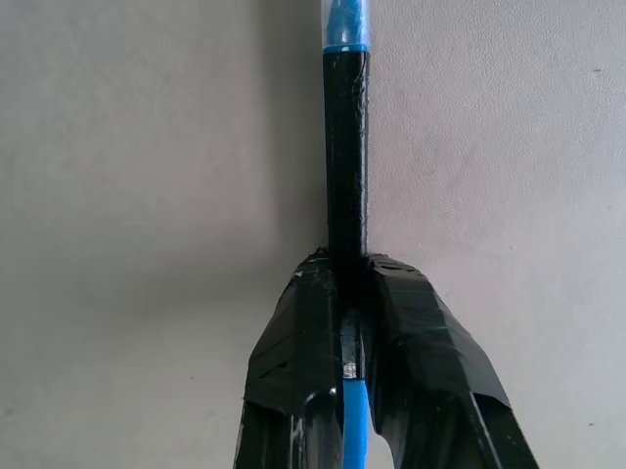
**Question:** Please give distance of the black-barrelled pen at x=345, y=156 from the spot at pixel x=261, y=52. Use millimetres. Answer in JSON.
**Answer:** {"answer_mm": 31}

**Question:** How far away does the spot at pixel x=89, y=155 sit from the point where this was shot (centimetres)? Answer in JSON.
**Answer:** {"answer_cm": 9.0}

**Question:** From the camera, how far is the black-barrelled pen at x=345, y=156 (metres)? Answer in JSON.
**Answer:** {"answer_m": 0.081}

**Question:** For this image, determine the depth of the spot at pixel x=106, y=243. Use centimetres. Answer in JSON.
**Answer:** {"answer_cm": 9.6}

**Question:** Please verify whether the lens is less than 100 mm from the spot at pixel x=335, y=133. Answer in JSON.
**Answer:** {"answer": true}

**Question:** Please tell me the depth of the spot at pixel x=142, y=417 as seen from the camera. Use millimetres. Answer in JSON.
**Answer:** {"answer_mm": 115}

